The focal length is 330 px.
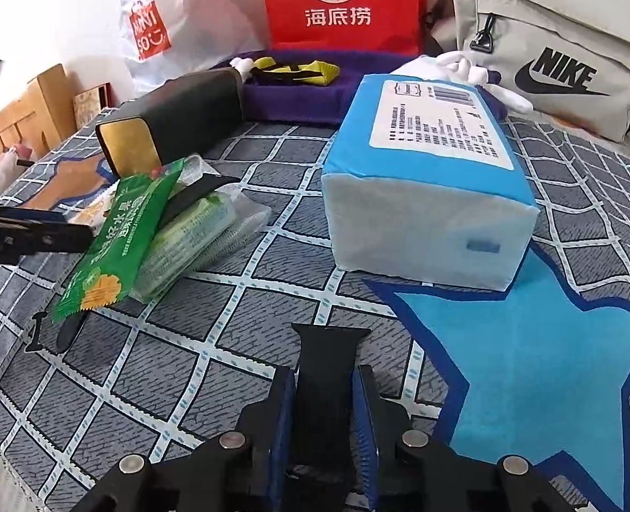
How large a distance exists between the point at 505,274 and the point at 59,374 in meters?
0.228

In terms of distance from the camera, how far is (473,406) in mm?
105

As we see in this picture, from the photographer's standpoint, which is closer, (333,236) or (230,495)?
(230,495)

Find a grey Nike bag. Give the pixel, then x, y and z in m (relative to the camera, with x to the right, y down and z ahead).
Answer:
(548, 71), at (0.296, -0.252, 0.301)

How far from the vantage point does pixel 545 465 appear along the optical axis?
0.080 metres

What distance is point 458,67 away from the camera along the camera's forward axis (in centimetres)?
29.4

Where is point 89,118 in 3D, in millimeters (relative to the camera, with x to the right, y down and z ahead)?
(-644, -415, 733)

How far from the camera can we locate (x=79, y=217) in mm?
210

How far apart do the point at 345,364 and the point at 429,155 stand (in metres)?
0.091

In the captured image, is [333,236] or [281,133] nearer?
[333,236]

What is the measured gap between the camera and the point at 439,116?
156mm

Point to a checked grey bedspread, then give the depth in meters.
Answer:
(188, 378), 0.125 meters

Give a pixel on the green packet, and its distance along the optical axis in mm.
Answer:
(119,244), 135 mm

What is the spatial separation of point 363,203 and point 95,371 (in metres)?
0.147

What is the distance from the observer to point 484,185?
0.370 ft

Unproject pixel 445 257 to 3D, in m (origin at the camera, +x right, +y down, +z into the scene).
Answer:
(0.057, 0.000, 0.137)

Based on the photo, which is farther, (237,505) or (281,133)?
(281,133)

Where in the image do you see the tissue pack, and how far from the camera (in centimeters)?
(430,178), 11.6 centimeters

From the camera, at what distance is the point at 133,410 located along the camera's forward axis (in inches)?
4.53

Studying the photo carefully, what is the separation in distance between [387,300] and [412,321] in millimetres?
15

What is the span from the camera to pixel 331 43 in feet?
1.369
